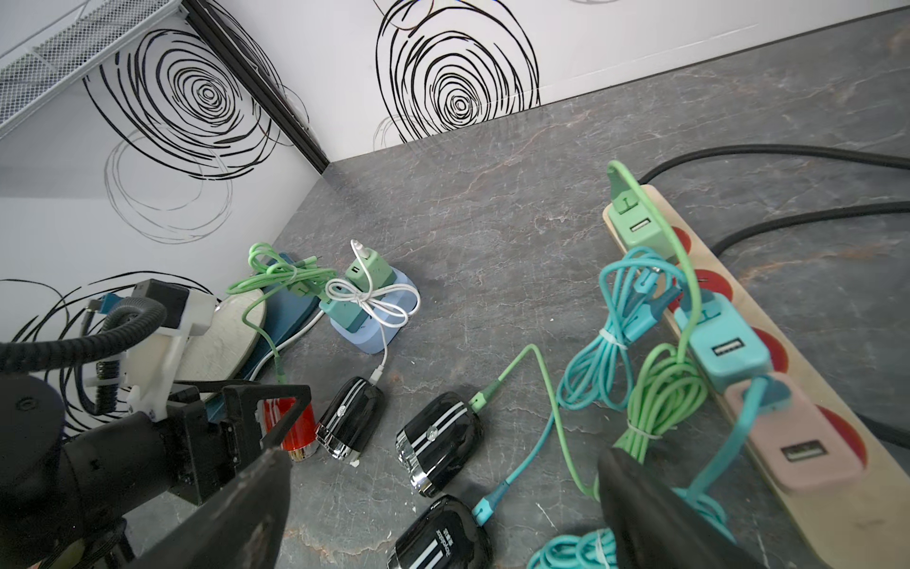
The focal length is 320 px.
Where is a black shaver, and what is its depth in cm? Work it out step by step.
Location: (437, 441)
Edges: (413, 418), (462, 467)
Apparent size = sqrt((462 - 413)^2 + (467 - 418)^2) = 69 px
Real size: about 5.4 cm
Depth = focal length * real size / apparent size = 320 * 5.4 / 69 = 25.0 cm
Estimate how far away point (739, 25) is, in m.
0.377
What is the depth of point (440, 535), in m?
0.214
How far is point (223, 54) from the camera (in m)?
0.661
